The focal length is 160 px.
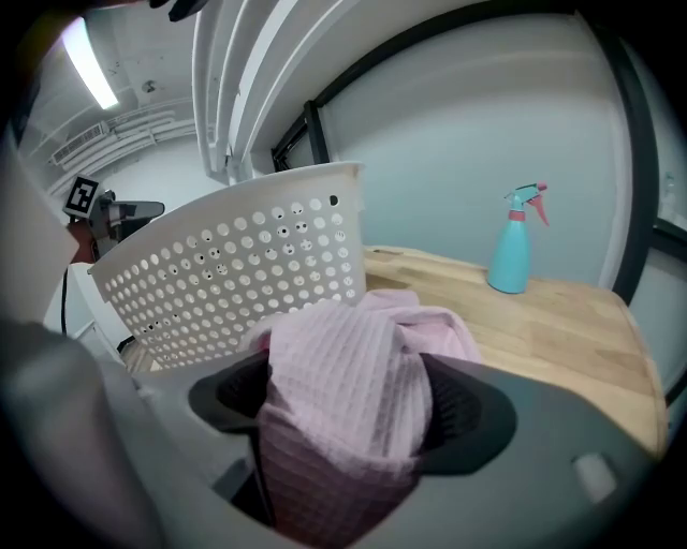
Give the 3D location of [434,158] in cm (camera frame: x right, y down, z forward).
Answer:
(43.4, -55.4, 61.1)

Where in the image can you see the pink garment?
(354, 344)

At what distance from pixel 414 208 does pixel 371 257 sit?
1.654 feet

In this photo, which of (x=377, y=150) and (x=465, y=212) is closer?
(x=465, y=212)

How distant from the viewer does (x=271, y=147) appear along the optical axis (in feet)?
4.991

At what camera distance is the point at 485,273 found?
11.55 inches

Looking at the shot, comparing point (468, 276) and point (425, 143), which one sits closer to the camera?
point (468, 276)

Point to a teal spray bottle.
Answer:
[512,241]

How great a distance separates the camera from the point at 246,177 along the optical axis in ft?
6.336

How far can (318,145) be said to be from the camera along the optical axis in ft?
3.337

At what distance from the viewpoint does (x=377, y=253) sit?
22.37 inches

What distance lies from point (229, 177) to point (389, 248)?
8.791ft

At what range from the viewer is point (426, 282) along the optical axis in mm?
325

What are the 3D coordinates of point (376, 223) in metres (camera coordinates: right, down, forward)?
(0.228, -0.349, 1.068)

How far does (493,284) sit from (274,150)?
7.648 ft

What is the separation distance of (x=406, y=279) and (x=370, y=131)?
967 millimetres

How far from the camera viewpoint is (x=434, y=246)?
815 millimetres

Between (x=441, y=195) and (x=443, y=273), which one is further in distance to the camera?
(x=441, y=195)

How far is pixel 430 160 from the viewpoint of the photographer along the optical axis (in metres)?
0.627
